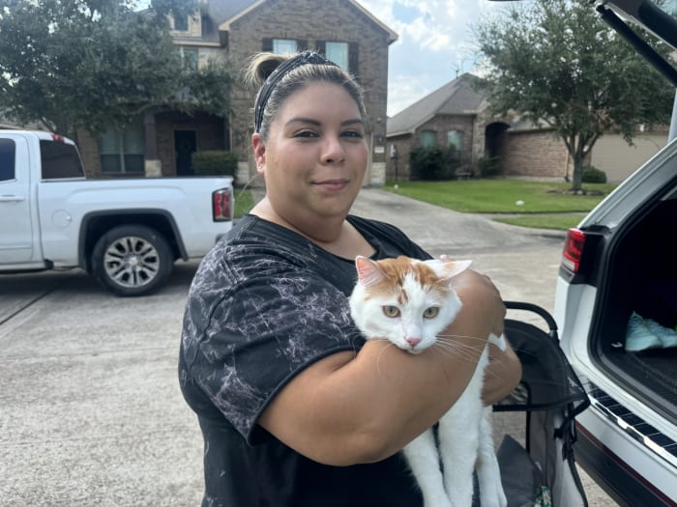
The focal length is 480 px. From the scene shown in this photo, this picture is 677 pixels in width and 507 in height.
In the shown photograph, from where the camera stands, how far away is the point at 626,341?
2471mm

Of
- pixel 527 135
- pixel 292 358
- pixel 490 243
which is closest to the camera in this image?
pixel 292 358

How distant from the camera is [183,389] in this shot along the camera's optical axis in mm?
1130

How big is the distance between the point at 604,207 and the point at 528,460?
1542 mm

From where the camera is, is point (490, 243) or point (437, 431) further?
point (490, 243)

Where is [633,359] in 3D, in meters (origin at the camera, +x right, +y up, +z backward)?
(1.45, -0.52, -2.37)

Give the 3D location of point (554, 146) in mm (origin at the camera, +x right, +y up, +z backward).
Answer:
(11677, 5799, -26062)

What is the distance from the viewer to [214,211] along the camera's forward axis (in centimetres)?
630

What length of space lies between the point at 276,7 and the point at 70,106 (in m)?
11.7

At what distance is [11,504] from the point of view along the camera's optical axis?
8.38 feet

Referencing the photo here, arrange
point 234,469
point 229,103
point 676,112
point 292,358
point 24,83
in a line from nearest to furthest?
point 292,358 < point 234,469 < point 676,112 < point 24,83 < point 229,103

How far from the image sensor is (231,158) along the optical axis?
66.6 feet

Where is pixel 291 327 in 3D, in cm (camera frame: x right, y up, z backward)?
(-9, -15, -97)

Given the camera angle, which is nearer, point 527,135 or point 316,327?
point 316,327

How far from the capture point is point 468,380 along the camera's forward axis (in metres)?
1.10

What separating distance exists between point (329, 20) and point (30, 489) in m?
21.8

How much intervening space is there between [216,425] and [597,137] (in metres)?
21.1

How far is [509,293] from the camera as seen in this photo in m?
6.29

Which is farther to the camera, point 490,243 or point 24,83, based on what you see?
point 24,83

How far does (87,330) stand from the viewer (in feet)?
16.6

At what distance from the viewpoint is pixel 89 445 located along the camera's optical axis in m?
3.06

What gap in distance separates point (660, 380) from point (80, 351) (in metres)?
4.52

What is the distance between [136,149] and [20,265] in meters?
16.9
